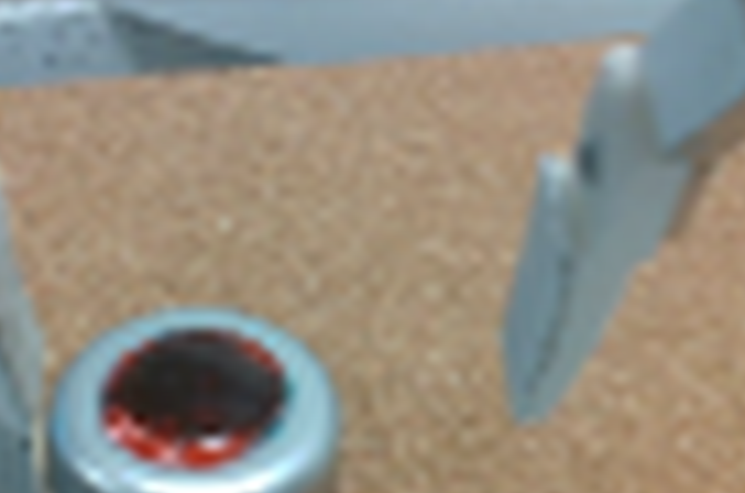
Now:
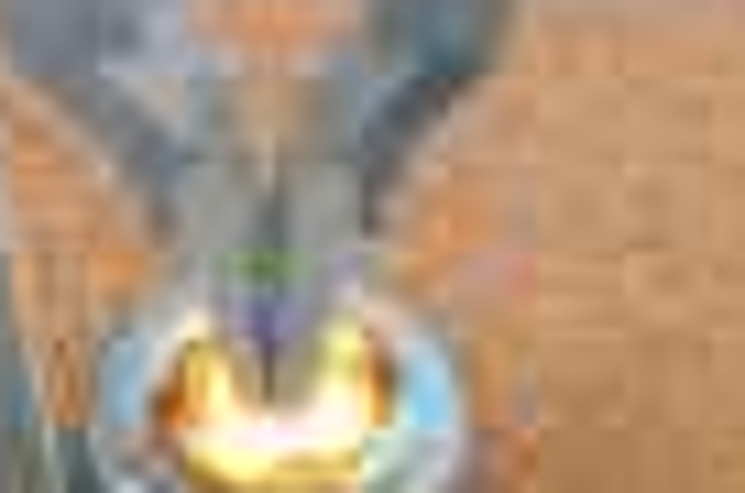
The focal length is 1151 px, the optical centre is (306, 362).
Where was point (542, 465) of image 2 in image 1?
[411, 473]
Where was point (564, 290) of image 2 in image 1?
[449, 344]
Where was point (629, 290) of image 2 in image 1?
[500, 346]
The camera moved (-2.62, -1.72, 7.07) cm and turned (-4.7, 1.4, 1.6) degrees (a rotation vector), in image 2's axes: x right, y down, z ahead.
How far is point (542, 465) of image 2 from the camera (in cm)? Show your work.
In image 1: (411, 473)
Lens distortion: small
With the camera's turn undone = (411, 473) rotated by (4.7, -1.4, -1.6) degrees = (384, 376)
Parallax in x = 384 − 542 = -158 px
Pixels from centre = 384 − 306 = 78 px
Depth = (focal length × move right − pixels from centre × move ahead) ÷ parallax = (1151 × (-2.62) − 78 × 7.07) ÷ (-158) = (-3015.62 − 551.46) ÷ (-158) = -3567.08 ÷ (-158) = 22.6 cm
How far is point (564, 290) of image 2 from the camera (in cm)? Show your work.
In image 1: (449, 344)
Lens distortion: small
With the camera's turn undone = (449, 344) rotated by (4.7, -1.4, -1.6) degrees = (419, 246)
Parallax in x = 419 − 564 = -145 px
Pixels from centre = 419 − 306 = 113 px
Depth = (focal length × move right − pixels from centre × move ahead) ÷ parallax = (1151 × (-2.62) − 113 × 7.07) ÷ (-145) = (-3015.62 − 798.91) ÷ (-145) = -3814.53 ÷ (-145) = 26.3 cm
